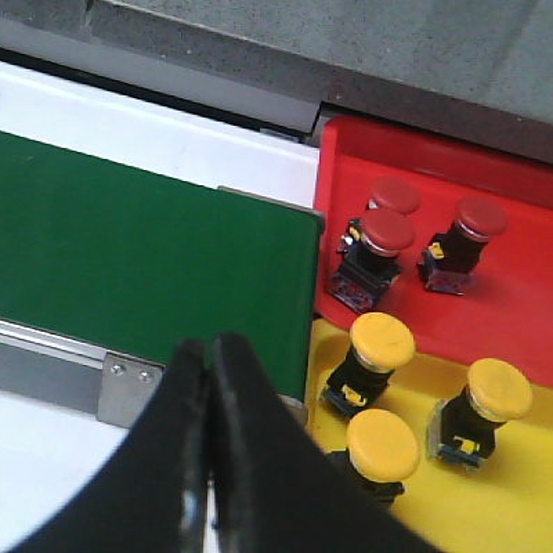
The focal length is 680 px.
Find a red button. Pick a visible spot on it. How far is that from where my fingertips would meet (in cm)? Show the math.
Where the fingertips would meet: at (224, 392), depth ~ 11.7 cm
Red button: at (391, 192), depth ~ 49.2 cm
Ahead = object depth - fingertip depth = 49.2 - 11.7 = 37.5 cm
Right of the fingertips ~ 13.0 cm
Down from the fingertips ~ -4.1 cm
Distance = sqrt(ahead**2 + right**2 + down**2) = sqrt(37.5**2 + 13.0**2 + (-4.1)**2) = 39.9 cm
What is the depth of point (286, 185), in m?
0.599
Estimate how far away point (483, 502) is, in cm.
41.4
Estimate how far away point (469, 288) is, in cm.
54.3
